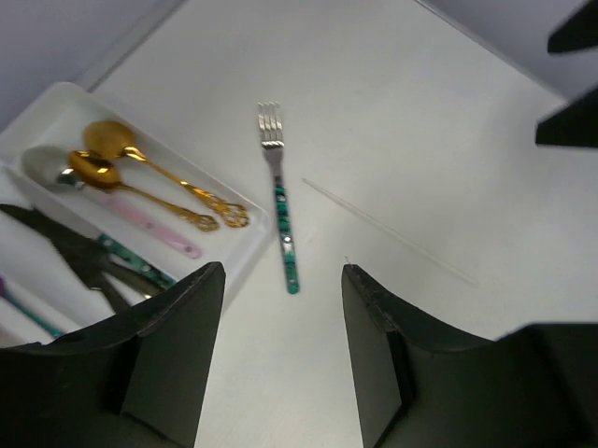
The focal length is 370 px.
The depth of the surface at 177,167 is 0.385 m.
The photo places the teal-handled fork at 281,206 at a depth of 0.396 m.
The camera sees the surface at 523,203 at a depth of 0.450 m.
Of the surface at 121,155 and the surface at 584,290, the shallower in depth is the surface at 121,155.
